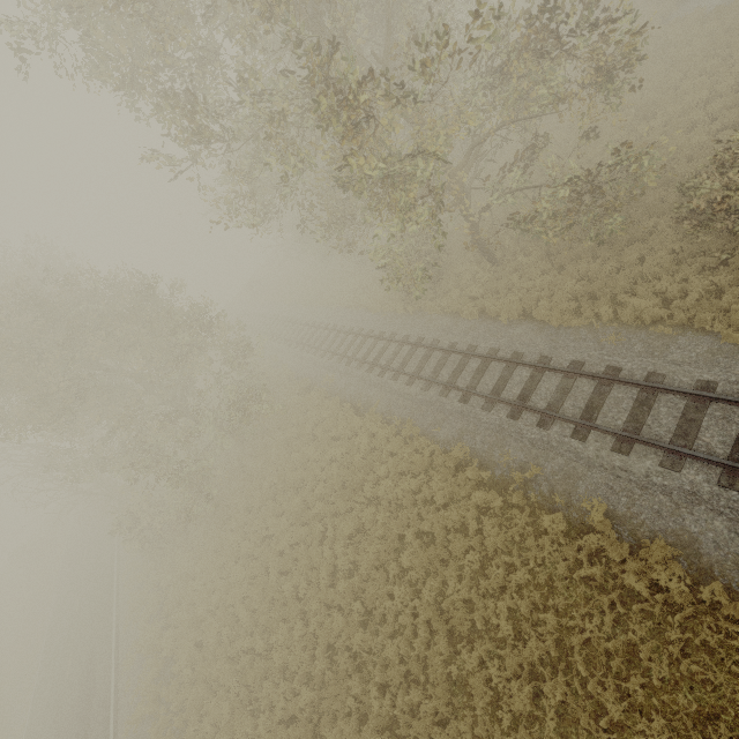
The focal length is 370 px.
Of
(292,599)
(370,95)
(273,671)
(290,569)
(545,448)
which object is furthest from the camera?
(290,569)

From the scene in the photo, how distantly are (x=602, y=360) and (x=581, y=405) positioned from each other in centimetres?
161

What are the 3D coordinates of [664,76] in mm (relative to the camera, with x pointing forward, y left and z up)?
(17984, -14359, 14247)

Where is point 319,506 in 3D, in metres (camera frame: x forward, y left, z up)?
(15.82, 2.15, -5.86)

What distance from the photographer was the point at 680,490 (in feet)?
27.0

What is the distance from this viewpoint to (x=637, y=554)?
8.45 m

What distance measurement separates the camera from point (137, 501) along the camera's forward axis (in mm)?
21828

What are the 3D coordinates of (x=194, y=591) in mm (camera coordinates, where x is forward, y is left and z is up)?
(18266, 8648, -10988)

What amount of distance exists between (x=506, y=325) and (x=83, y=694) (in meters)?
27.5

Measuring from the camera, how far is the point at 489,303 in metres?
16.5

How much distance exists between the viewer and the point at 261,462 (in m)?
21.0

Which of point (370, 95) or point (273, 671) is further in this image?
point (273, 671)

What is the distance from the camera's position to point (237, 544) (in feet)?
59.1

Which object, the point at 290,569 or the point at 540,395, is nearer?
the point at 540,395

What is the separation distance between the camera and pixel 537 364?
40.1 ft

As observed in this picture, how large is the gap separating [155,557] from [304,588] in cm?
1365

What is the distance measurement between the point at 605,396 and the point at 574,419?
1086 mm

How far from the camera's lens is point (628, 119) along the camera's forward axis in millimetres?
17188

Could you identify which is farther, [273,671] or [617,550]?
[273,671]

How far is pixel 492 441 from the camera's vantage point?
1209 centimetres

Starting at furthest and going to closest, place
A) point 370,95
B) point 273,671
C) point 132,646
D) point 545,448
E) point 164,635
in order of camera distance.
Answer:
1. point 132,646
2. point 164,635
3. point 273,671
4. point 545,448
5. point 370,95

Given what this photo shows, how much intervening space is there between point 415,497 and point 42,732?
79.8 ft

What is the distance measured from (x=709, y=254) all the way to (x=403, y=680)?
15.6m
